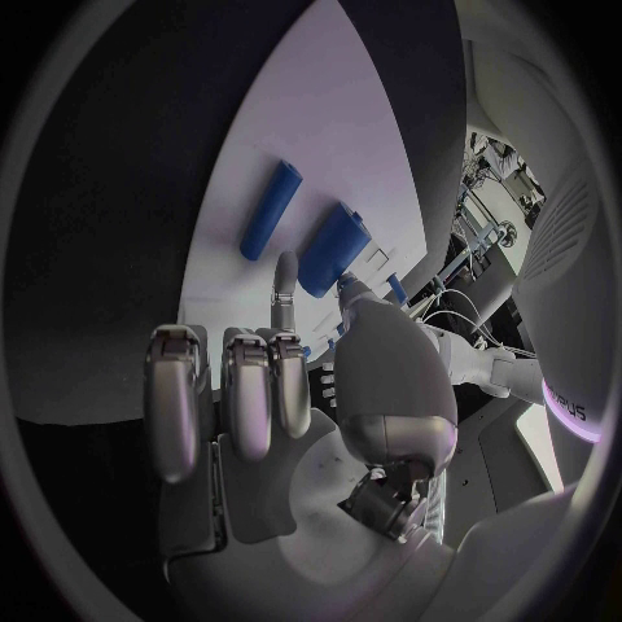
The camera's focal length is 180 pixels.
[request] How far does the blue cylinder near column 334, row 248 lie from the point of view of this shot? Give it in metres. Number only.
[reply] 0.121
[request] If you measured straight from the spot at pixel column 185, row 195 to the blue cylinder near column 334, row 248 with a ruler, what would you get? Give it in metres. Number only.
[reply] 0.099
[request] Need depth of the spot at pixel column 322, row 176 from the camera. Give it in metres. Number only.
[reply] 0.101
